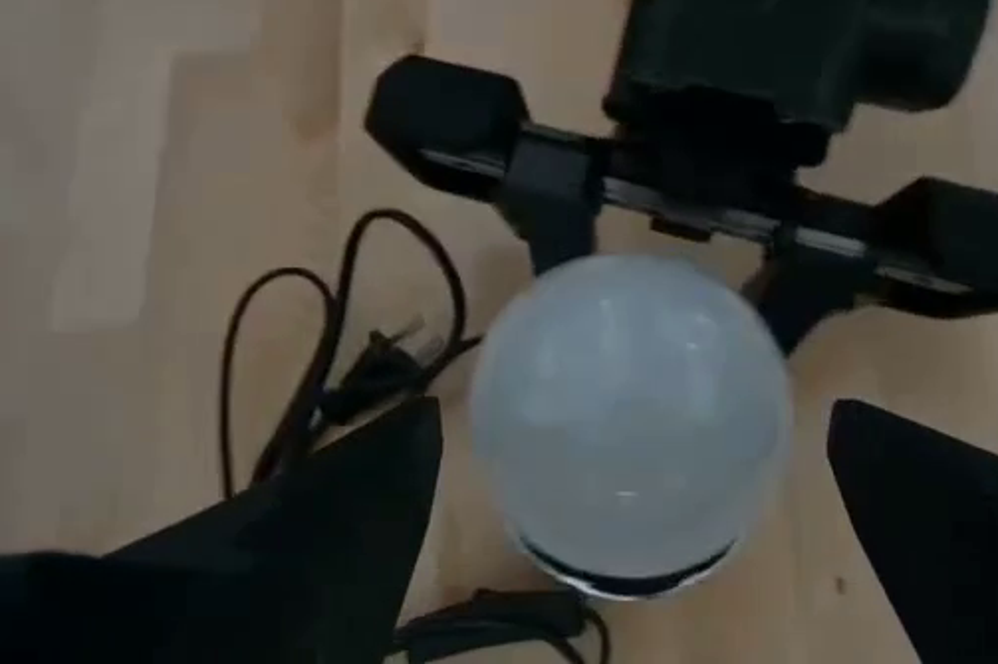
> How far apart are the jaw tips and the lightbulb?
1.0 centimetres.
